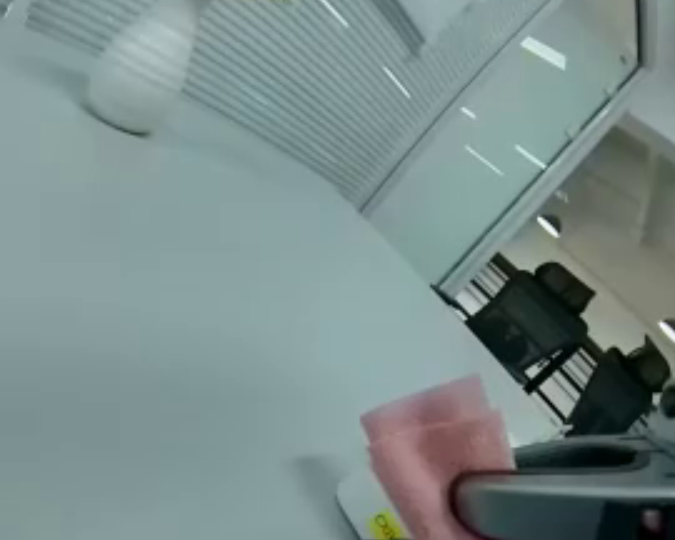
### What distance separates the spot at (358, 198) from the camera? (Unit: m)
1.354 m.

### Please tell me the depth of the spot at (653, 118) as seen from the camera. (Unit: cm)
173.6 cm.

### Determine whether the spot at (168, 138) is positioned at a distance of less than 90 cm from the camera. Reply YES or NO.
YES.

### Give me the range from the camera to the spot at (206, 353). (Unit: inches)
8.2 in.

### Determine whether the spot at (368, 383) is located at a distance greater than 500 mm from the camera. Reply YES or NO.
NO.

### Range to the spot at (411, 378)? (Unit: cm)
35.3 cm.

